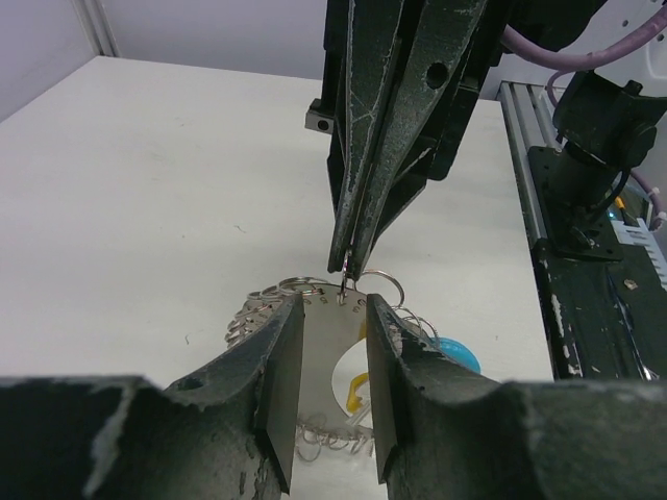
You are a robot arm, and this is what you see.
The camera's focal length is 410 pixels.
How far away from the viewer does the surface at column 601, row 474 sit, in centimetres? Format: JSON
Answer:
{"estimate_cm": 2.9}
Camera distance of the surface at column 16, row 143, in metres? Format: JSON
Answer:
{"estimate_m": 0.526}
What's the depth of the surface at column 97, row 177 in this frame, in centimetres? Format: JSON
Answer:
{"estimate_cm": 48.3}
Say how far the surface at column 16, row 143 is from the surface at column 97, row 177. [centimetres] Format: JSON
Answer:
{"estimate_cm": 15.0}
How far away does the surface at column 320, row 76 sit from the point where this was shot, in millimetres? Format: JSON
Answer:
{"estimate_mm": 744}
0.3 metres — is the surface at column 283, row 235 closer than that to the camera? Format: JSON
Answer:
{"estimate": false}
